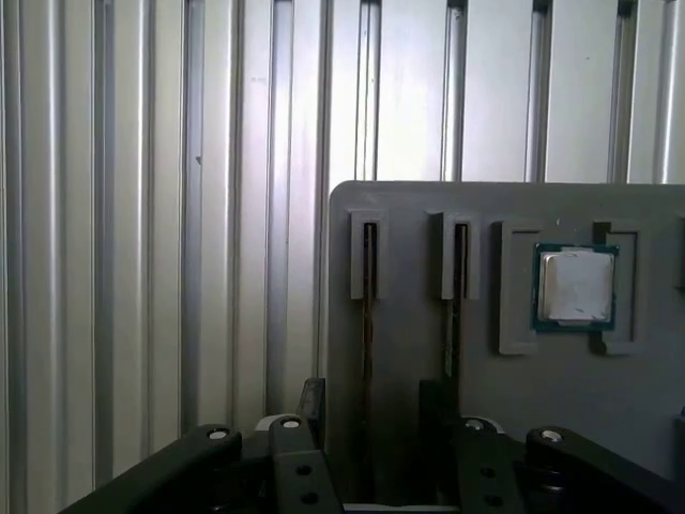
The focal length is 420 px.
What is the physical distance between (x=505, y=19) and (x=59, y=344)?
25.4 cm

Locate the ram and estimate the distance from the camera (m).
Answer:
(369,322), 0.184 m

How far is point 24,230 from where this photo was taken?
0.19 meters

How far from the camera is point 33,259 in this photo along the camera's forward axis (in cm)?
19.2

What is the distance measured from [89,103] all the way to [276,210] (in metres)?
0.10

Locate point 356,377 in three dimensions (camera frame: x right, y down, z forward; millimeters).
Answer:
(6, 52, 190)

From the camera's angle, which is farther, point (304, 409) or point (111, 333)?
point (111, 333)

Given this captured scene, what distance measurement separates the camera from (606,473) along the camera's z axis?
0.288 feet

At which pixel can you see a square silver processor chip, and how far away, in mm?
(577,285), 178 mm

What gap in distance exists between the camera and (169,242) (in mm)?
193

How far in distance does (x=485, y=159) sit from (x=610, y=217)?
6.2cm

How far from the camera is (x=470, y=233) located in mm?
167

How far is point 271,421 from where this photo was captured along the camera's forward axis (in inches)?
4.64

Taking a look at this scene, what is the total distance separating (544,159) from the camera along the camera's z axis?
0.634 feet

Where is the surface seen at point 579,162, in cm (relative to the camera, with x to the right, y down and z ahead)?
(10.9, -4.6, 19.3)

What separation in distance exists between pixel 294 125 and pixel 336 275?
0.07 metres

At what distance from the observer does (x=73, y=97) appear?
0.19m

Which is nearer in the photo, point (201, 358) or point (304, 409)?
point (304, 409)
